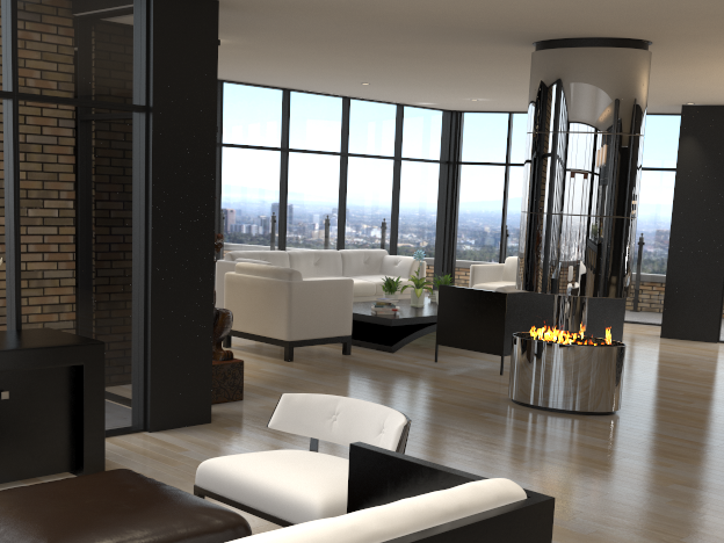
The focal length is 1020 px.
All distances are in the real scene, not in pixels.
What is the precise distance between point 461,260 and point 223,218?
4.09m

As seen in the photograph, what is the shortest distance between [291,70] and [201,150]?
3950 mm

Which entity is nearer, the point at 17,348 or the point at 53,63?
the point at 17,348

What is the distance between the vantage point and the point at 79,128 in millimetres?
6147

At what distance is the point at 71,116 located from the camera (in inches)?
240

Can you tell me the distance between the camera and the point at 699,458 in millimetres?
6455

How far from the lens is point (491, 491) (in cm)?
281

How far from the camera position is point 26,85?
590 centimetres

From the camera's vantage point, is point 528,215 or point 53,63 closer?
point 53,63

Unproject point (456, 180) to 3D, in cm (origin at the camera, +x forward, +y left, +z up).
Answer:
(1453, -133, 126)

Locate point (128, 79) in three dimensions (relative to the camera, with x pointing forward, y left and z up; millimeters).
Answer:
(6352, 1416, 1154)

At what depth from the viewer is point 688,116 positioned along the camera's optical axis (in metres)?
12.1

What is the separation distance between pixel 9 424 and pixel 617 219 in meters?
4.48

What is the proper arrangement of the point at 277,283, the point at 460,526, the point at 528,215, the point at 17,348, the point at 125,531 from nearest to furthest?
the point at 460,526 < the point at 125,531 < the point at 17,348 < the point at 528,215 < the point at 277,283

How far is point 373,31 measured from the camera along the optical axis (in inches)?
302

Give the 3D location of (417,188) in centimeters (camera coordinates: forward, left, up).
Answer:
(1415, -75, 112)

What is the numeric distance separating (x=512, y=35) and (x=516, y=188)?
683 centimetres

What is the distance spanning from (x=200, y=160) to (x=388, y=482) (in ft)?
12.4

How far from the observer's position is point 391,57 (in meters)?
9.05

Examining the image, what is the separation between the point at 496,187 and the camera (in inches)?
566

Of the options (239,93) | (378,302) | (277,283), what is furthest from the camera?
(239,93)

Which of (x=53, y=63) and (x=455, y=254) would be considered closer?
(x=53, y=63)

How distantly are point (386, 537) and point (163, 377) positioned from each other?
430 cm
